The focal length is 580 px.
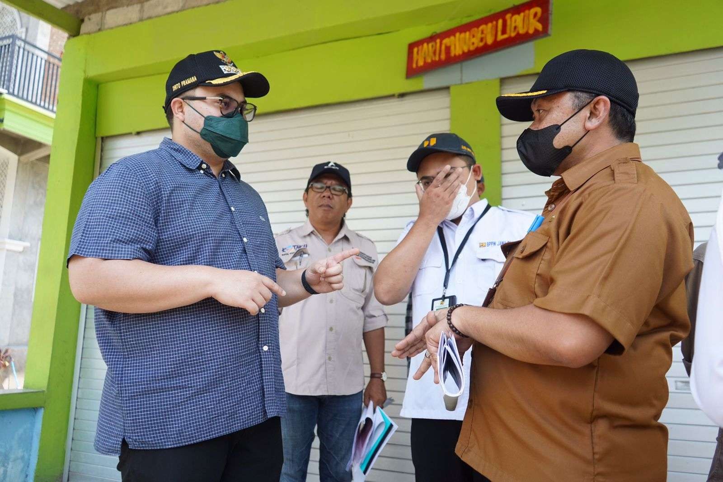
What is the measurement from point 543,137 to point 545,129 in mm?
28

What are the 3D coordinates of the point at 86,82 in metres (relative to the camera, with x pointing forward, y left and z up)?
(5.91, 2.82, 1.62)

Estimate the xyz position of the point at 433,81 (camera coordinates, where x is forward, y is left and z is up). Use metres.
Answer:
(4.49, -0.56, 1.24)

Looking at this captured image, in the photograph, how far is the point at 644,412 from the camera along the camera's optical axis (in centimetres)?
152

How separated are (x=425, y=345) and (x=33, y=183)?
12524 millimetres

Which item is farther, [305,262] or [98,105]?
[98,105]

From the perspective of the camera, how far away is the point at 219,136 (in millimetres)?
2184

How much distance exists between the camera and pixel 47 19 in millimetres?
5762

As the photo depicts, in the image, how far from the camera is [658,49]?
3.82m

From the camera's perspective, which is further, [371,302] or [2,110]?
[2,110]

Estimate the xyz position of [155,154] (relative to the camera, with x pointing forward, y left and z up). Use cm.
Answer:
(211, 75, 32)

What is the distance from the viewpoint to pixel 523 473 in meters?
1.54

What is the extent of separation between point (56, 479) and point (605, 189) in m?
5.73

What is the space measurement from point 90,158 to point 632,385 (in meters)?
5.76

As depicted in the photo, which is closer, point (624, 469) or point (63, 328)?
point (624, 469)

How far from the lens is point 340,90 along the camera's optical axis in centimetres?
484

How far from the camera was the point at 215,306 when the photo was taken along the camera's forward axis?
1.98m

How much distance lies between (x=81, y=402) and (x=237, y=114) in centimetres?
451

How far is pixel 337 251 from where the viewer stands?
397 centimetres

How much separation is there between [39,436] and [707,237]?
570 cm

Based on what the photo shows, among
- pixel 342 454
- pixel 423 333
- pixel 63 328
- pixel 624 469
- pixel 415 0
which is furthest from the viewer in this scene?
pixel 63 328

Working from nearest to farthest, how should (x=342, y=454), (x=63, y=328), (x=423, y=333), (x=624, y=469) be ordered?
(x=624, y=469)
(x=423, y=333)
(x=342, y=454)
(x=63, y=328)

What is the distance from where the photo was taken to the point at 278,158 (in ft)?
16.9
